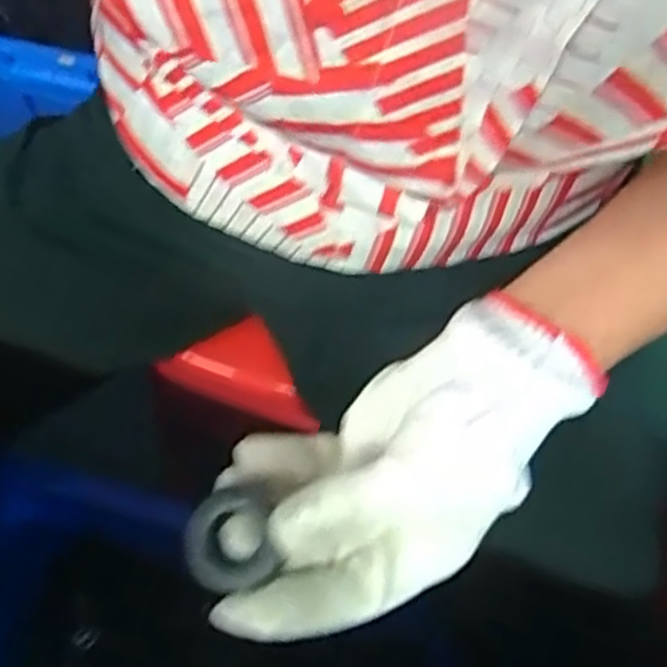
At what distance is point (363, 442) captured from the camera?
31.7 centimetres

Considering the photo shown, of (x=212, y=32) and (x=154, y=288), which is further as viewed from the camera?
(x=154, y=288)

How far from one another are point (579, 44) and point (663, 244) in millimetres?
127

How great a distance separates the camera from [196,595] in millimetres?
851

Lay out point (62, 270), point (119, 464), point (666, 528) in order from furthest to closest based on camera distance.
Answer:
1. point (119, 464)
2. point (666, 528)
3. point (62, 270)

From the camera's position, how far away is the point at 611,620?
2.224 feet

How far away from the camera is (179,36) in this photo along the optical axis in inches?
9.90

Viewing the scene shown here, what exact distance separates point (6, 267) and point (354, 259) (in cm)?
22.8

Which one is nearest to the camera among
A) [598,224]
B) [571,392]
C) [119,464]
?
[571,392]

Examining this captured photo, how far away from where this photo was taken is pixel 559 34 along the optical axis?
227mm

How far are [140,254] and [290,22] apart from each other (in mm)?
243

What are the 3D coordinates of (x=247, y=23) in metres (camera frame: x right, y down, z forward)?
(-0.028, -0.102, 0.251)

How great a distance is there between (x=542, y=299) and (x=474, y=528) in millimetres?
96

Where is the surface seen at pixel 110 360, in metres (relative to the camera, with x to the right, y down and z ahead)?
(-0.142, 0.017, 0.483)

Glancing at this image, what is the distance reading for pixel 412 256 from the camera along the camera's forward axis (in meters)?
0.38

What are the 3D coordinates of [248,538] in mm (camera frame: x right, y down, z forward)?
(-32, 77, 293)

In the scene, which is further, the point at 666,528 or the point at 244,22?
the point at 666,528

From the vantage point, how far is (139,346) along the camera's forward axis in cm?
48.8

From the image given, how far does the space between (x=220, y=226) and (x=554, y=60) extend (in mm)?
193

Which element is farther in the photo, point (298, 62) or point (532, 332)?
point (532, 332)

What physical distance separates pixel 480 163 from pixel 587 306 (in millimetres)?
81

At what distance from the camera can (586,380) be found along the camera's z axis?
1.004ft

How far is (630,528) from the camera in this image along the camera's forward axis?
0.71 m
